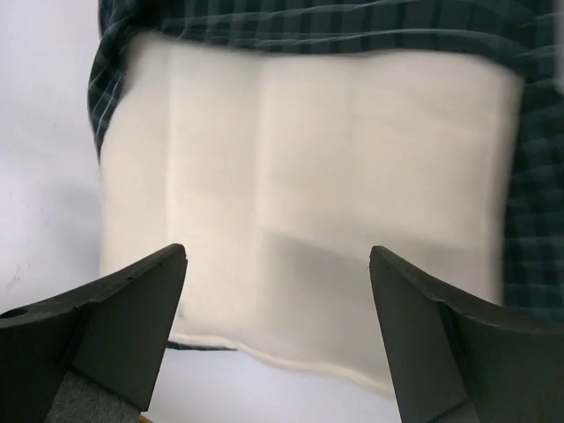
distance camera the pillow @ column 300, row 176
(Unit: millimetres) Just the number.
253

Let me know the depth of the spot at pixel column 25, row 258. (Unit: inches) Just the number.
16.2

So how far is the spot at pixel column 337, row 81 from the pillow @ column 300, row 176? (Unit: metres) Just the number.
0.070

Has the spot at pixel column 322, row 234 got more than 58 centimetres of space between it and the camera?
Nope

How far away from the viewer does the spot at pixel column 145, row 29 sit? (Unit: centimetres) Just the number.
28.8

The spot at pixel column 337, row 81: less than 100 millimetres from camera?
Nope

